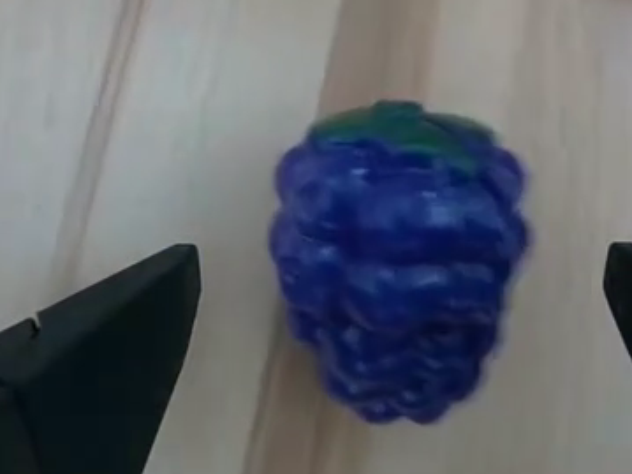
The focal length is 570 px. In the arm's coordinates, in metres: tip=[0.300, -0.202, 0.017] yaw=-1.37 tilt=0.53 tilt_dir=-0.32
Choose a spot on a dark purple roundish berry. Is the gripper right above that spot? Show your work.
Dark purple roundish berry: at (400, 258)
Going straight down, the gripper lands at: (409, 274)
Error right in the picture ≈ -0.008 m
Error up in the picture ≈ 0.004 m
Picture right, in the arm's axes = (cos(yaw), sin(yaw)) = (cos(-1.37), sin(-1.37)) = (0.199, -0.980)
Picture up, in the arm's axes = (-sin(yaw), cos(yaw)) = (0.980, 0.199)
Move = error right × picture right + error up × picture up = -0.008 × (0.199, -0.980) + 0.004 × (0.980, 0.199) = (0.002, 0.009) m
Goal = tip + move = (0.300, -0.202) + (0.002, 0.009) = (0.302, -0.193) m
Length of the move = √(0.002² + 0.009²) = 0.009 m
Lined up (within 0.02 m)? 0.009 < 0.02, so yes
